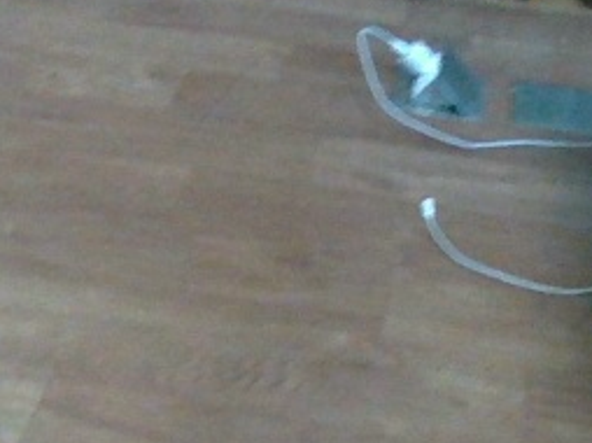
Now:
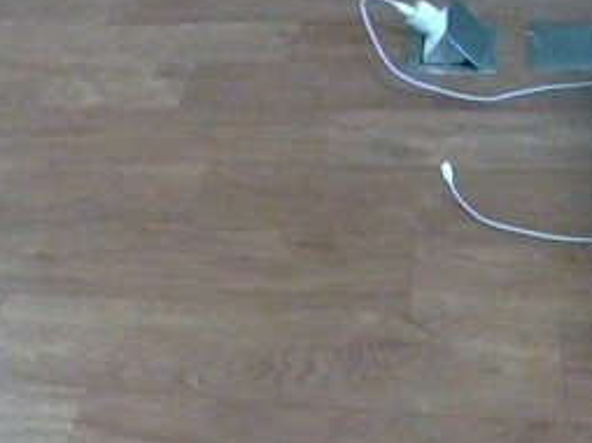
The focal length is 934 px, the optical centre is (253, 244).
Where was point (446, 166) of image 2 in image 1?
[427, 203]
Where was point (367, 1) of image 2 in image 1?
[363, 35]
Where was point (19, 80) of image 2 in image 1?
[7, 60]
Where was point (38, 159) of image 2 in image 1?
[20, 140]
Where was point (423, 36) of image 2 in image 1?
[413, 76]
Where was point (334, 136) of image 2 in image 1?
[319, 159]
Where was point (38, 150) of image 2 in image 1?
[20, 131]
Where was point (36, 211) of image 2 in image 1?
[13, 190]
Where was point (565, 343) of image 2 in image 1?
[529, 386]
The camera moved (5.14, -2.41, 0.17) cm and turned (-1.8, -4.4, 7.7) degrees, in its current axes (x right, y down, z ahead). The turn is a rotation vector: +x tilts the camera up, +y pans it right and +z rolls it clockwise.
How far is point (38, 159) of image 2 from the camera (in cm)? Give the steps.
In image 1: (20, 140)
Lens distortion: small
With the camera's turn undone = (20, 140) rotated by (1.8, 4.4, -7.7) degrees = (80, 139)
Shift in x = 80 − 38 = 42 px
Pixels from centre = 80 − 253 = -173 px
Depth = (focal length × move right − pixels from centre × move ahead) ÷ shift = (934 × 5.14 − (-173) × 0.17) ÷ 42 = (4800.76 − (-29.41)) ÷ 42 = 4830.17 ÷ 42 = 115.0 cm
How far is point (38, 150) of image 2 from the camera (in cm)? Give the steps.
In image 1: (20, 131)
Lens distortion: small
With the camera's turn undone = (20, 131) rotated by (1.8, 4.4, -7.7) degrees = (79, 130)
Shift in x = 79 − 38 = 41 px
Pixels from centre = 79 − 253 = -174 px
Depth = (focal length × move right − pixels from centre × move ahead) ÷ shift = (934 × 5.14 − (-174) × 0.17) ÷ 41 = (4800.76 − (-29.58)) ÷ 41 = 4830.34 ÷ 41 = 117.8 cm
